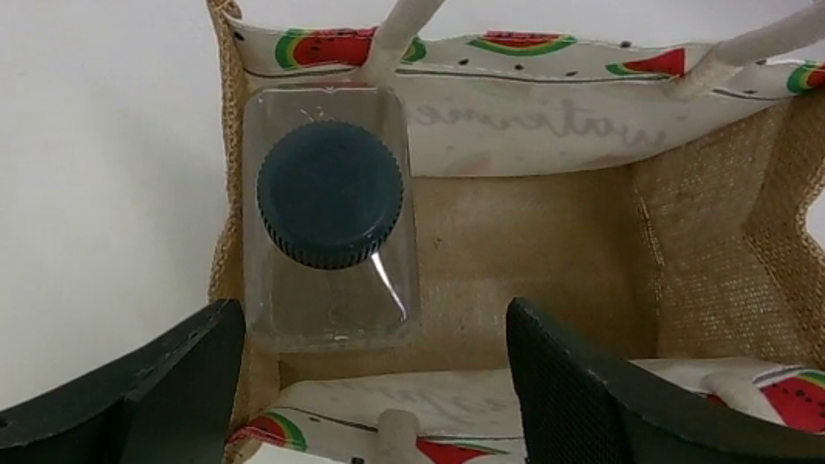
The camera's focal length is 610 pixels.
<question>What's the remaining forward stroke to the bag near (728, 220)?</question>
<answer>about 73 mm</answer>
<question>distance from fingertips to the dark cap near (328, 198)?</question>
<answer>about 30 mm</answer>
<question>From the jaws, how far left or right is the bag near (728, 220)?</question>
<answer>right 138 mm</answer>
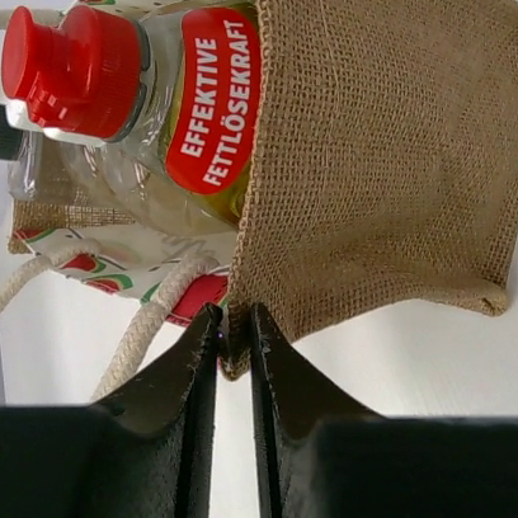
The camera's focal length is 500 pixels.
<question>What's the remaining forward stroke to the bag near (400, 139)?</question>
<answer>about 51 mm</answer>
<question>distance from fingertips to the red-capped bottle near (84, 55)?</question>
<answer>about 80 mm</answer>
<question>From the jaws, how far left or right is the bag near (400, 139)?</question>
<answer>right 54 mm</answer>
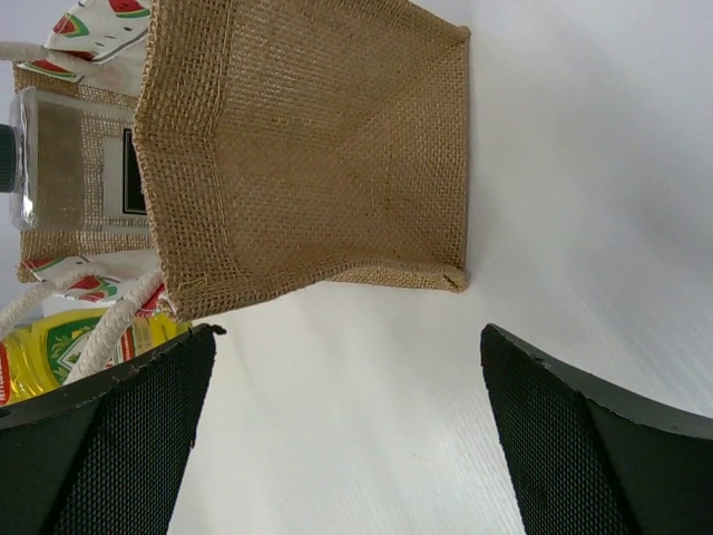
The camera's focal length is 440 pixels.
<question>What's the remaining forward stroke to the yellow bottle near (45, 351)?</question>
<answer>about 98 mm</answer>
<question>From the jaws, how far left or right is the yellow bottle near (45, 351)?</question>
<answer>left 251 mm</answer>
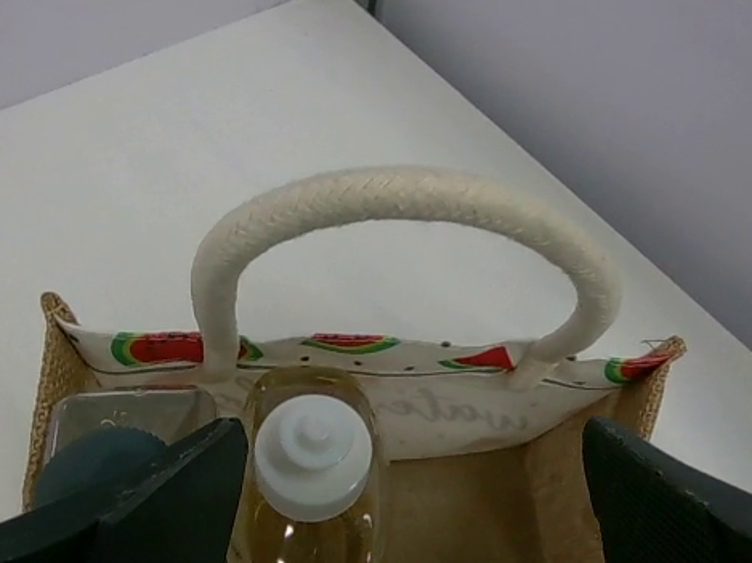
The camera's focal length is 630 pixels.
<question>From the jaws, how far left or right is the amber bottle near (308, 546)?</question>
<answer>left 27 mm</answer>
